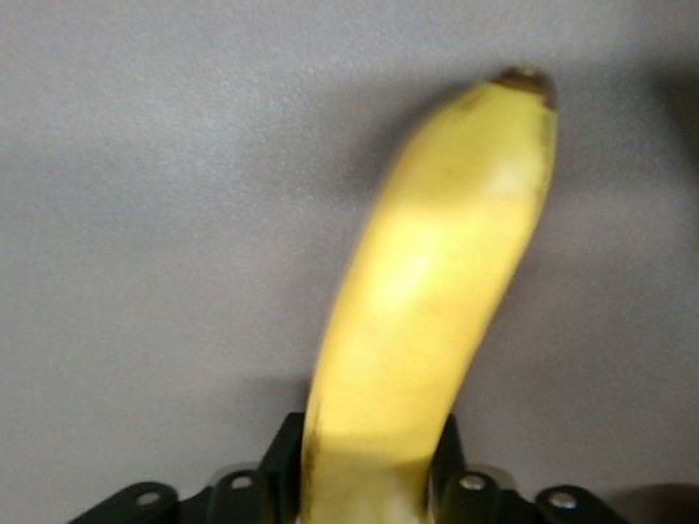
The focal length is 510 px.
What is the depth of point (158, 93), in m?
0.138
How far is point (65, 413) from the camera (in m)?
0.168
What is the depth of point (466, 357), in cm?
11.9
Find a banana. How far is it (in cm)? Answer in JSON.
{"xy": [450, 227], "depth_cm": 10.7}
